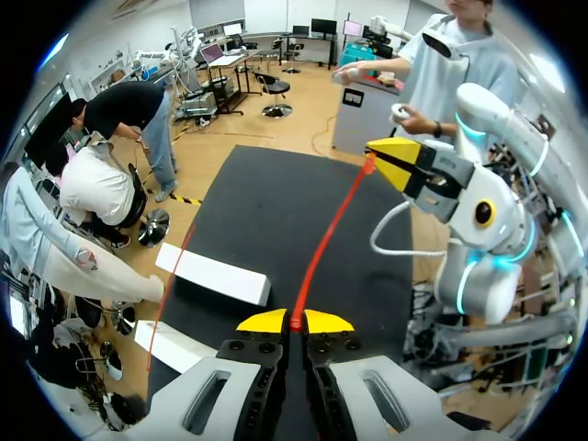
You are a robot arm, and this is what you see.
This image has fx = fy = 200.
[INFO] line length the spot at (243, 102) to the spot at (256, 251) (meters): 2.62
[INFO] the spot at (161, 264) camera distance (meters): 0.38
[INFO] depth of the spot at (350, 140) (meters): 1.60
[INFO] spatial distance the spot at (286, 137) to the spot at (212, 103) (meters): 1.17
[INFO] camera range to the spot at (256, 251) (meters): 0.52
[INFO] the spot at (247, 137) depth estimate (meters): 1.87
